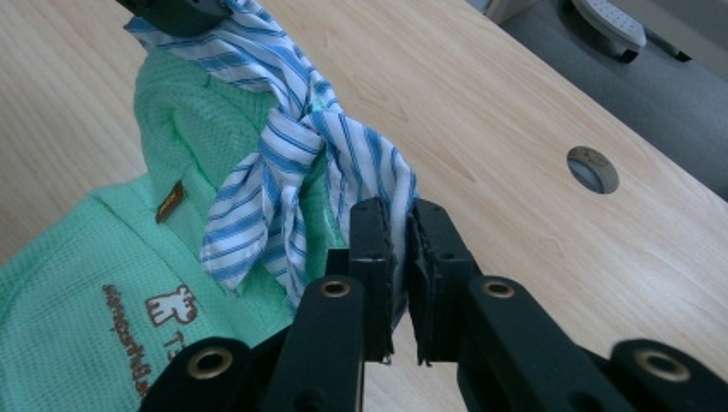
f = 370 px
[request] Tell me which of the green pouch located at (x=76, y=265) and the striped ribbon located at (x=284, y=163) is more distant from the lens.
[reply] green pouch
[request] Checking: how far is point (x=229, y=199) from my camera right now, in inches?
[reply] 5.0
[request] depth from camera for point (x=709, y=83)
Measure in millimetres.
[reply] 1462
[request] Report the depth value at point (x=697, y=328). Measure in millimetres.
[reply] 261
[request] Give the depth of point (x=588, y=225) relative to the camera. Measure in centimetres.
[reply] 28.6
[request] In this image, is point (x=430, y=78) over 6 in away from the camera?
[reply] Yes.
